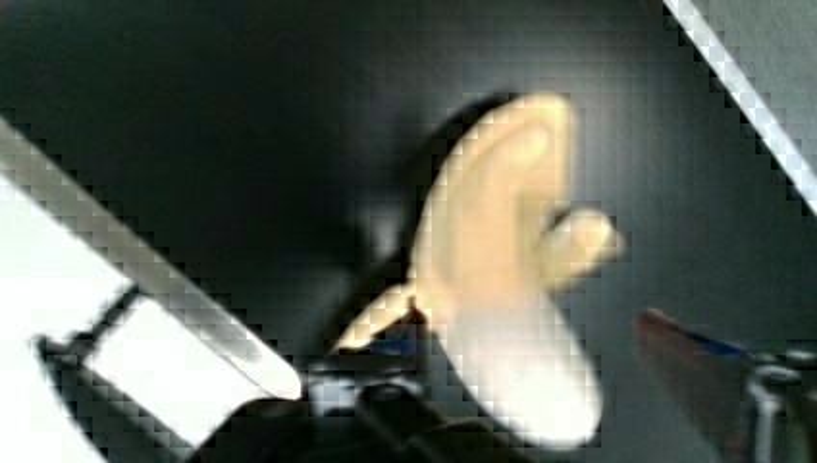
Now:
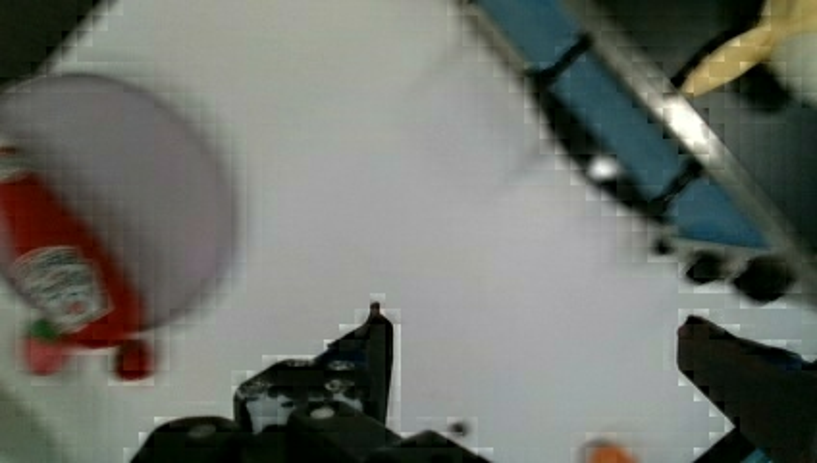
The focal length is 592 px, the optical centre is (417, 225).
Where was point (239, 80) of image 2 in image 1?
out of view
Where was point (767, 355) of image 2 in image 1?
on the gripper
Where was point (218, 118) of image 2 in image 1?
out of view
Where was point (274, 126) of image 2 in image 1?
out of view
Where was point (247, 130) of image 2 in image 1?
out of view
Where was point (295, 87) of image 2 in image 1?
out of view
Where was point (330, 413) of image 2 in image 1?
on the gripper
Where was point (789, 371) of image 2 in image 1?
on the gripper
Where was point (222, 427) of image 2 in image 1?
on the gripper
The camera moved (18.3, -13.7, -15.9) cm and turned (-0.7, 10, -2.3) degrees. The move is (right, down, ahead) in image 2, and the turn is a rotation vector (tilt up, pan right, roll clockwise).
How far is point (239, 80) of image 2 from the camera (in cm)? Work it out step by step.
Same point in image 1: out of view, so can't triangulate
Depth ≈ 51.9 cm
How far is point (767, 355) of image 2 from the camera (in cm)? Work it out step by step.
Same point in image 1: it moves with the camera, so can't triangulate
Depth ≈ 13.3 cm
